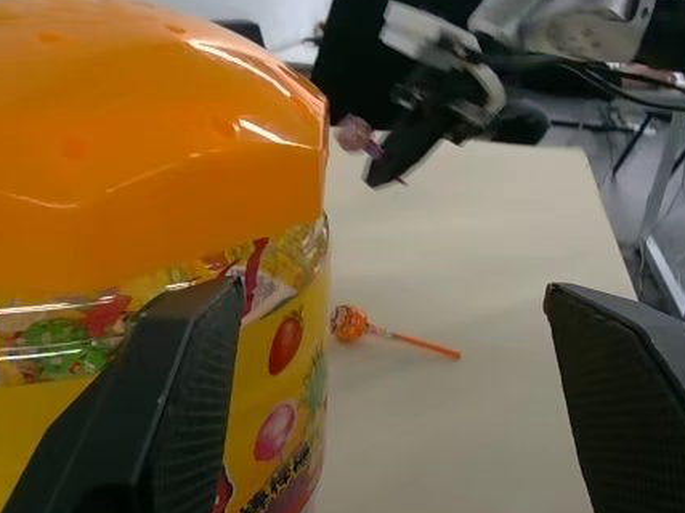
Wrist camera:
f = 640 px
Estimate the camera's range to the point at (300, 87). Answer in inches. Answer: ~6.2in
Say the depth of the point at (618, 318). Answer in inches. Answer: ~3.1in
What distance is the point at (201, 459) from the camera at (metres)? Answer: ~0.075m
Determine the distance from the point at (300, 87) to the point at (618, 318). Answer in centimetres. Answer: ~10.4cm
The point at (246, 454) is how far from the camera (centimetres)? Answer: ~15.1cm
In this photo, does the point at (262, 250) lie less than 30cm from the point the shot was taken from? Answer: yes
